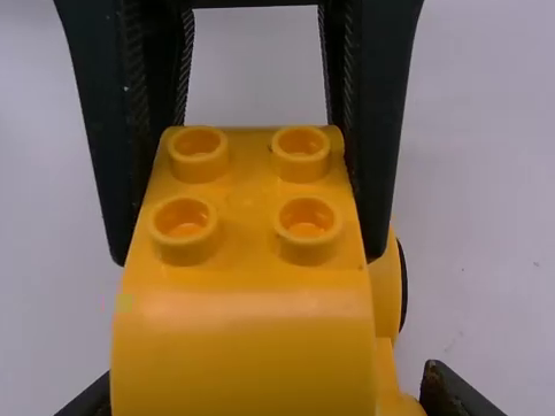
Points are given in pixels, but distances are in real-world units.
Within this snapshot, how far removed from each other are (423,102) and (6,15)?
22.3cm

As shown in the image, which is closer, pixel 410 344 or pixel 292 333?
pixel 292 333

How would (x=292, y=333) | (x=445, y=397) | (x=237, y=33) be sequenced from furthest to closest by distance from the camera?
(x=237, y=33)
(x=445, y=397)
(x=292, y=333)

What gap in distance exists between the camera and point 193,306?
55 millimetres

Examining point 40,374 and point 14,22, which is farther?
point 14,22

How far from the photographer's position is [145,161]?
7.2 centimetres

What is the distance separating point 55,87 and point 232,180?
0.16m

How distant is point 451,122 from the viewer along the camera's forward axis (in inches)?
7.18

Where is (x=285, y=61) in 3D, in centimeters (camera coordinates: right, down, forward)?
(0.4, -6.8, 21.3)

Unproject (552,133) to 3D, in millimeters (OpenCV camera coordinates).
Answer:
(107, -29, 177)

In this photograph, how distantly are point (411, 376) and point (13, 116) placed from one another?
0.584 feet

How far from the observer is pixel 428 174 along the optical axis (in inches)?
6.37

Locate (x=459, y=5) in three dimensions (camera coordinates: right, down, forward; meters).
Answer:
(0.101, -0.112, 0.254)

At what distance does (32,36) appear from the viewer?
230 mm

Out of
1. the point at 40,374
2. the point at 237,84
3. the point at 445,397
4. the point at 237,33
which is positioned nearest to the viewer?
the point at 445,397

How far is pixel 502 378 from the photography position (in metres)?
0.11

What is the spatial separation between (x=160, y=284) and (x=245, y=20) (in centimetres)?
21.4

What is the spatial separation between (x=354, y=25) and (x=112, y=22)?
0.113 ft

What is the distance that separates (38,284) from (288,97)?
0.12 m

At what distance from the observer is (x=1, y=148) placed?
0.17 metres

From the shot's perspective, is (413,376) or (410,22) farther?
(413,376)

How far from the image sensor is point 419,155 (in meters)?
0.17

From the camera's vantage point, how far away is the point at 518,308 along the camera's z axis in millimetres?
125
